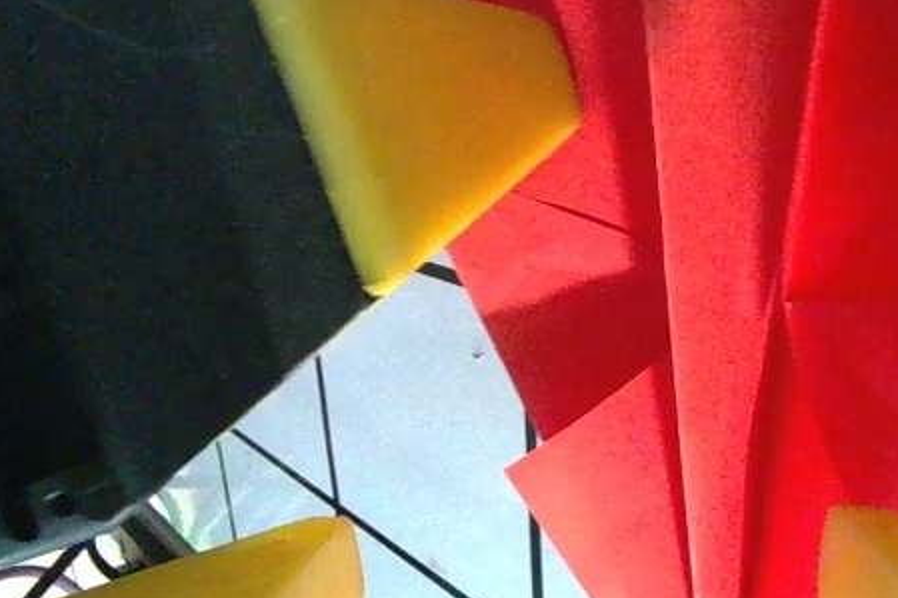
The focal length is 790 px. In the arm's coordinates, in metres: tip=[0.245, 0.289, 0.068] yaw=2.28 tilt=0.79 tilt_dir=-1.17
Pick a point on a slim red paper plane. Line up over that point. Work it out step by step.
Slim red paper plane: at (869, 225)
Where the gripper would land: (805, 410)
Gap right in the image ≈ 0.008 m
Gap up in the image ≈ 0.032 m
Image right, in the arm's axes = (cos(yaw), sin(yaw)) = (cos(2.28), sin(2.28)) = (-0.651, 0.759)
Image up, in the arm's axes = (-sin(yaw), cos(yaw)) = (-0.759, -0.651)
Move = gap right · image right + gap up · image up = 0.008 · (-0.651, 0.759) + 0.032 · (-0.759, -0.651) = (-0.029, -0.015) m
Goal = tip + move = (0.245, 0.289) + (-0.029, -0.015) = (0.216, 0.274) m
Distance to move = √((-0.029)² + (-0.015)²) = 0.033 m
Lined up before the move (within 0.02 m)? 0.033 ≥ 0.02, so no
